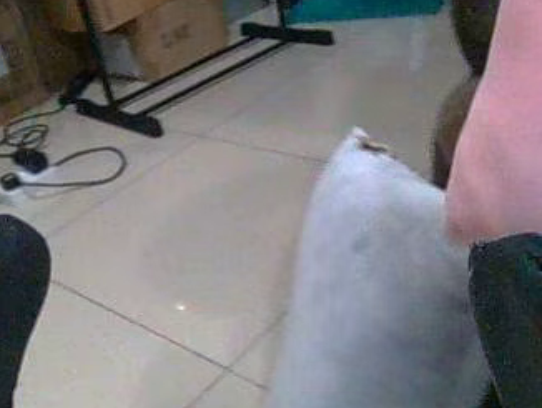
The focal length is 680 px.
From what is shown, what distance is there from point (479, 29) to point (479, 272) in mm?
667

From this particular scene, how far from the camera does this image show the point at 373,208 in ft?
1.936

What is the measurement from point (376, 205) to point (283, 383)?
0.239 meters

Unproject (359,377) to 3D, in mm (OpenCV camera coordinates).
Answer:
(78, 152, 600)

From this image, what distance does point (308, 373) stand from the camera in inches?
25.93

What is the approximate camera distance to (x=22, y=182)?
1.465 meters

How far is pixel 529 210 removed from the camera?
363 mm

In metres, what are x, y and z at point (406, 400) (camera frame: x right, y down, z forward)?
(0.114, 0.166, 0.582)

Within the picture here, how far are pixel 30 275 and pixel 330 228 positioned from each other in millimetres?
548

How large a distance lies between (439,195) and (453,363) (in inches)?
5.34

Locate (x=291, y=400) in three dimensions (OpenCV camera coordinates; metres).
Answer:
(0.021, 0.199, 0.689)

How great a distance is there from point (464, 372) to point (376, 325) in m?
0.078

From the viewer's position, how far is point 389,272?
560mm

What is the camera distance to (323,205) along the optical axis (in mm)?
655

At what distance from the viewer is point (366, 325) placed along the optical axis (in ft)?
1.912

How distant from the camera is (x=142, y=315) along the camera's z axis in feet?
3.515

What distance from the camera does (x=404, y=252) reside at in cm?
55.0
